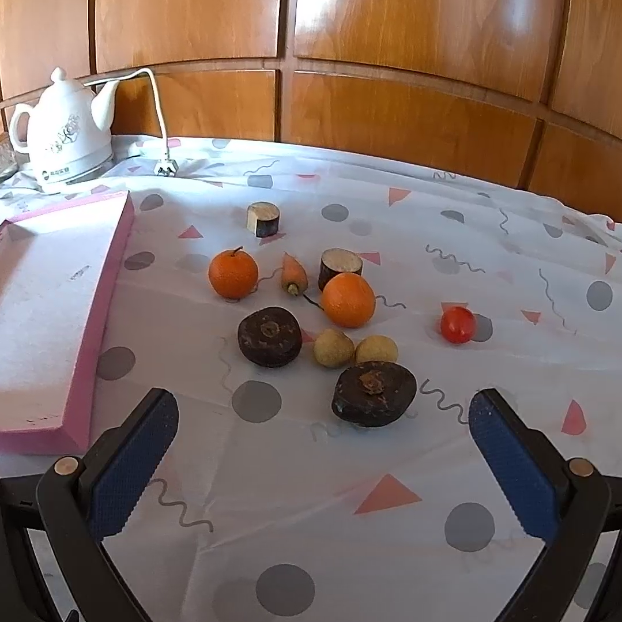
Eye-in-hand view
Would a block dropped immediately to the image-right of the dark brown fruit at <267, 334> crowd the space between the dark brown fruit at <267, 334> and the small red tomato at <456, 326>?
yes

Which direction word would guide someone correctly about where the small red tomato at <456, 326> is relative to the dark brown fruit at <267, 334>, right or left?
right

